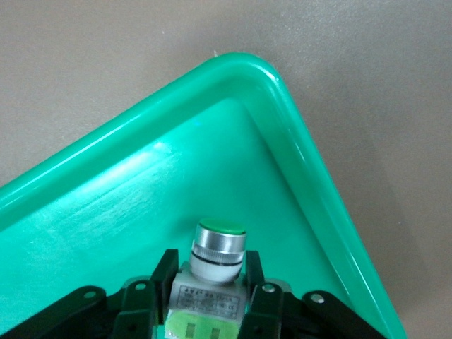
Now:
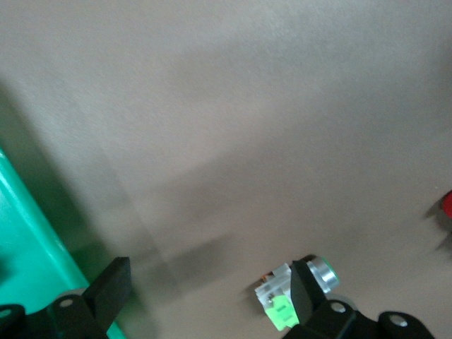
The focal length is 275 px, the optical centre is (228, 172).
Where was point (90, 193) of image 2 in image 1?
[349, 169]
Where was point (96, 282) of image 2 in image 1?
on the gripper
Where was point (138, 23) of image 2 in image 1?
out of view
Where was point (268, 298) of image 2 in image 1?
out of view
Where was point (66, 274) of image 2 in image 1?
[356, 249]
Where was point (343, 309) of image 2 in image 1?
on the gripper
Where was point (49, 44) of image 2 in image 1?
[322, 19]
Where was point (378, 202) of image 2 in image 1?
out of view
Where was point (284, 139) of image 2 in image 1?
out of view
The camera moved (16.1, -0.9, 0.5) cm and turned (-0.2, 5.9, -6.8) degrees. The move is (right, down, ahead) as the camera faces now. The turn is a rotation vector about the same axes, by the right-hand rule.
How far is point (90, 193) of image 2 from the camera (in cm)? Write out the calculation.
Same point in image 1: (349, 169)
Lens distortion: small
With the camera's turn undone = (349, 169) rotated by (0.2, -5.9, 6.8) degrees = (316, 180)
Disparity in x = 316 - 90 = 226 px
Pixels from centre = 316 - 228 = 88 px
Depth = (focal length * move right - pixels from centre * move ahead) / disparity = (275 * 16.1 - 88 * 0.5) / 226 = (4427.5 - 44) / 226 = 4383.5 / 226 = 19.4 cm
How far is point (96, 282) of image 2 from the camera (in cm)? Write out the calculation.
Same point in image 1: it moves with the camera, so can't triangulate
Estimated depth ≈ 12.1 cm
